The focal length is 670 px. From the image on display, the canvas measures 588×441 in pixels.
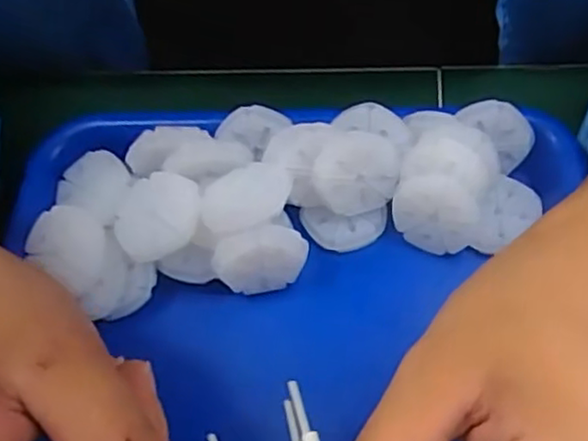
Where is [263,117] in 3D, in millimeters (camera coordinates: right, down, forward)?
(-13, -46, 302)

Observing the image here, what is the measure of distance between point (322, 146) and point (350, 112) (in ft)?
0.070

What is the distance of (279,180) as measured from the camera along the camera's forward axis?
10.79 inches

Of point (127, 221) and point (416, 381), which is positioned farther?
point (127, 221)

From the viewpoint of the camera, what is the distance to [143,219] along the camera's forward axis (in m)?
0.282

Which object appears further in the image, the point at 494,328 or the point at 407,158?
the point at 407,158

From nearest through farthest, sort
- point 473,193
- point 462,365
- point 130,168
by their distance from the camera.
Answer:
point 462,365 → point 473,193 → point 130,168

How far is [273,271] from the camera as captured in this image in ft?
0.921

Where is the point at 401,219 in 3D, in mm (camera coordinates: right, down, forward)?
(47, 0, 286)

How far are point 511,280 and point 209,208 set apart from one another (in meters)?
0.133

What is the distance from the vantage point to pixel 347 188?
285 millimetres

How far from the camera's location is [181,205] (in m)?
0.280

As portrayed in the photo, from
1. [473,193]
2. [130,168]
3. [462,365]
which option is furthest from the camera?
[130,168]

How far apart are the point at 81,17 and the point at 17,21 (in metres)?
0.030

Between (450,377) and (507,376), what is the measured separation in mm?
15

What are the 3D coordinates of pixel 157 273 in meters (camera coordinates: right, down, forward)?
(-0.057, 0.023, 0.293)

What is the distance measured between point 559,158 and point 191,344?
18.2 cm

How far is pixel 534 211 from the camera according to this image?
0.286 metres

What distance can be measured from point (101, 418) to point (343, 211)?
14.3 centimetres

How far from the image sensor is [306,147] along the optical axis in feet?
0.928

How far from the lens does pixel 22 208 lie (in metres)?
0.308

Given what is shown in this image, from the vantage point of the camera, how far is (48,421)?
7.31 inches

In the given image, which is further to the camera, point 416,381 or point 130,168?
point 130,168
